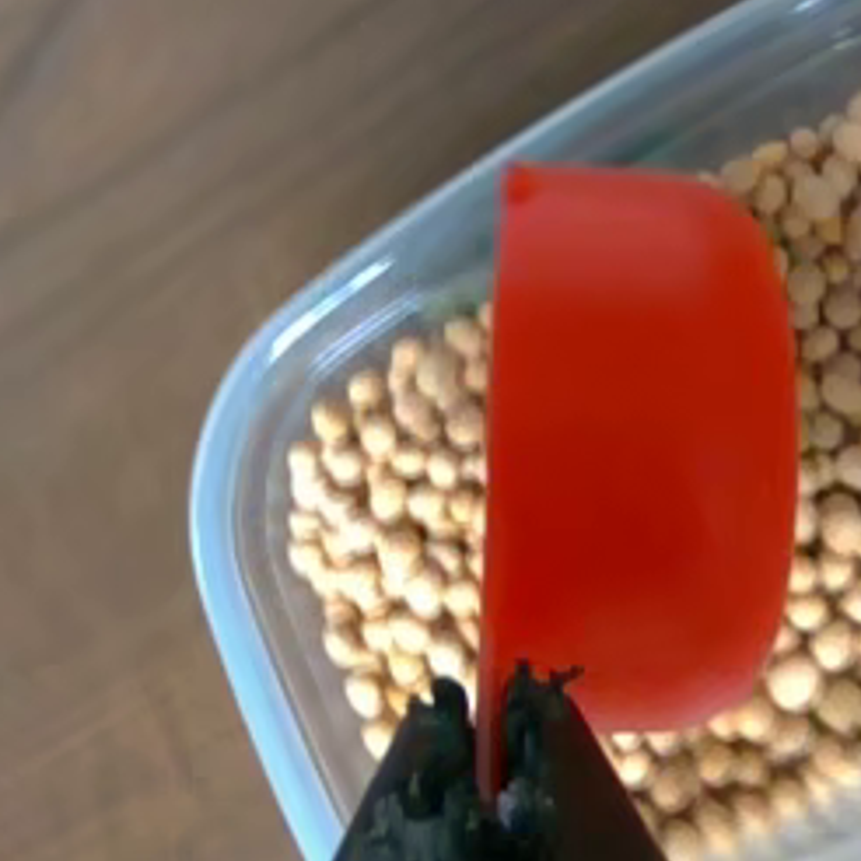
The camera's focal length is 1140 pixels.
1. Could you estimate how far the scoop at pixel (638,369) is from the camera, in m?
0.102 metres
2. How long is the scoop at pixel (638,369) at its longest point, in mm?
55 millimetres
